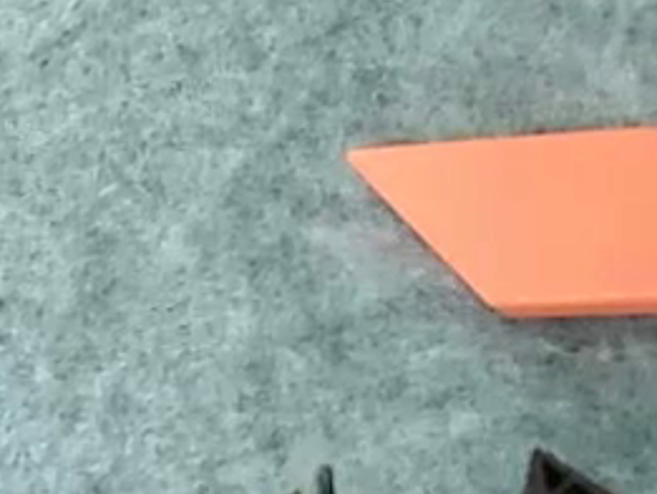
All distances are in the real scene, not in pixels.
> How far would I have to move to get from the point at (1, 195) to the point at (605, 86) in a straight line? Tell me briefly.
Roughly 0.104 m in a straight line.
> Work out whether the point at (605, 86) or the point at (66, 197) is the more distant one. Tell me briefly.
The point at (66, 197).
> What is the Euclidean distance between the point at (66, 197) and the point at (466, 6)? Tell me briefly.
About 0.073 m.
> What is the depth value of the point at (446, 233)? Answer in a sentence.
It's roughly 0.156 m from the lens.
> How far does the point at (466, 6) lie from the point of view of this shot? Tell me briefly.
Around 0.172 m.
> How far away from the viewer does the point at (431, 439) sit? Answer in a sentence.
I'd say 0.157 m.
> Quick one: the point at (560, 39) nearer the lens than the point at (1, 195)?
yep
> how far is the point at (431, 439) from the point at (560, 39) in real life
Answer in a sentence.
That's roughly 0.061 m.
